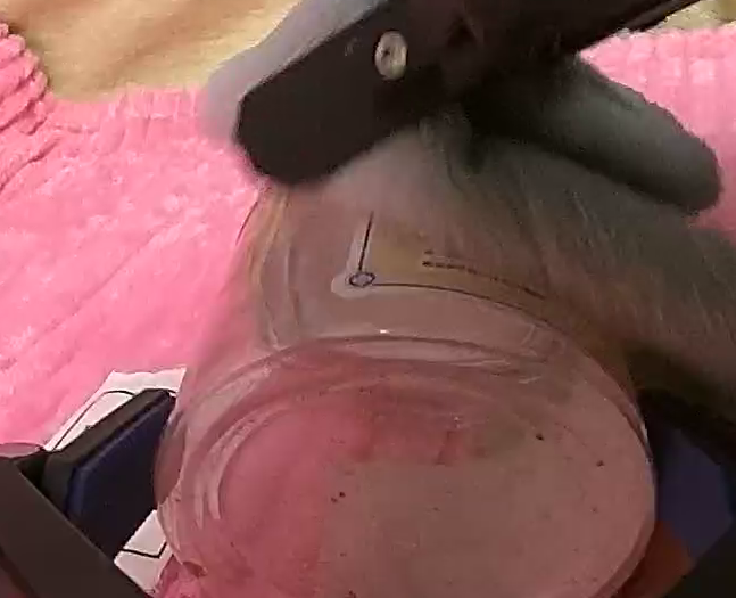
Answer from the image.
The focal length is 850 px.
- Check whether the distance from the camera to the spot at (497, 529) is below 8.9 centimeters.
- no
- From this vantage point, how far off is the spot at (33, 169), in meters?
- 0.538 meters
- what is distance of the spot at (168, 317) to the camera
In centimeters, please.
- 30.8 centimeters
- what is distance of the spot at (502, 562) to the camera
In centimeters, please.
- 11.9 centimeters
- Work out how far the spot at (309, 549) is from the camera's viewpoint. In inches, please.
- 4.8 inches
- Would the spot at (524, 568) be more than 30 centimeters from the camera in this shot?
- no
